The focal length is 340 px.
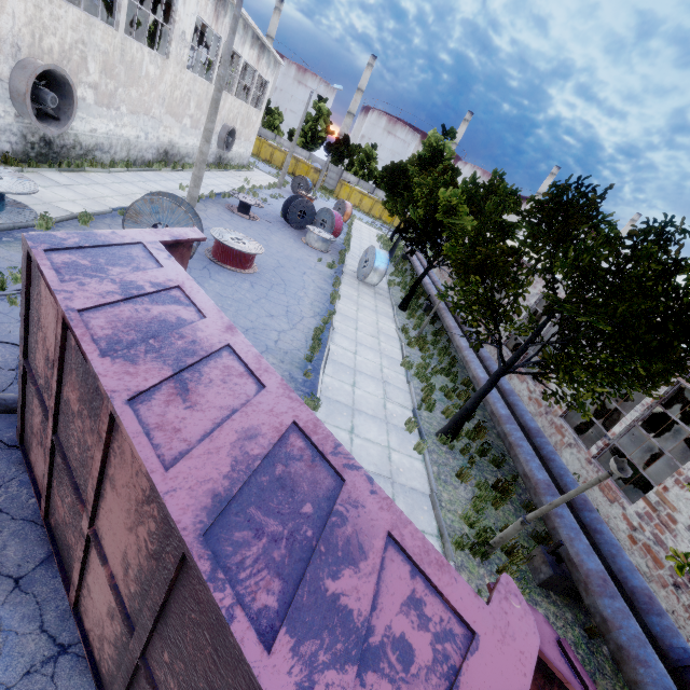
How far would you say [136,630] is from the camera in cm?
247

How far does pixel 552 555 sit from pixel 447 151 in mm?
35021

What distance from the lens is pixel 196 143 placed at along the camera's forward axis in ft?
80.3

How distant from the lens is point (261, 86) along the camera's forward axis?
33562mm

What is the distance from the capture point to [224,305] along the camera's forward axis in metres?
10.6

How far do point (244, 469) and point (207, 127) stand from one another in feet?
58.0

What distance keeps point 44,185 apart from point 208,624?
15.7m

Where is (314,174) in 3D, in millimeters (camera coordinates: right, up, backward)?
(-4411, 24533, -49531)

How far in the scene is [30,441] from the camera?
4.47m

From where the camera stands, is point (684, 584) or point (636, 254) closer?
point (636, 254)

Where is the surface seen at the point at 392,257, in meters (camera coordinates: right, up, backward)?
(3.96, 7.26, -28.50)

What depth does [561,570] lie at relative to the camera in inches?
269

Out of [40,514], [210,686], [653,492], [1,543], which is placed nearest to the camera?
[210,686]

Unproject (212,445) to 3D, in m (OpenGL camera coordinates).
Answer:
(-0.94, -0.71, -2.45)

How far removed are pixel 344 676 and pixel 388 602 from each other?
1.67 ft

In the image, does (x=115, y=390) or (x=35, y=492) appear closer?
(x=115, y=390)

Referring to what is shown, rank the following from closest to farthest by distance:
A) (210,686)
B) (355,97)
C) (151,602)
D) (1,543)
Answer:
(210,686) → (151,602) → (1,543) → (355,97)

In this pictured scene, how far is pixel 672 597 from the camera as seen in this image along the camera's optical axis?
7.51 metres

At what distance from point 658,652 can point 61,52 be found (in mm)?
22708

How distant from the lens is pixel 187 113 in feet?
71.1

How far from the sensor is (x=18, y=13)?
10.5 meters

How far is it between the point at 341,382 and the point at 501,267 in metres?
5.16

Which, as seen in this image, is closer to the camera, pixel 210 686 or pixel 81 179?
pixel 210 686
